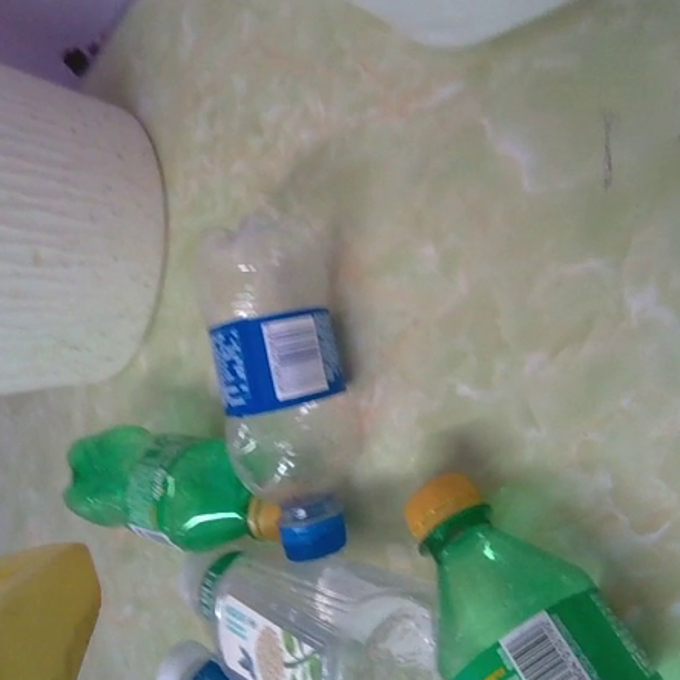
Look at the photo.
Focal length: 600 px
[request] left or right: which way does the orange-capped green bottle at (539, 614) go to reach the crushed green bottle at (160, 493)?
[reply] Left
[request] Relative to where the orange-capped green bottle at (539, 614) is, is the crushed green bottle at (160, 493) closer to the lens or farther from it?
[reply] Farther
[request] What's the vertical direction in the image for the gripper to approach the orange-capped green bottle at (539, 614)?
[reply] Down
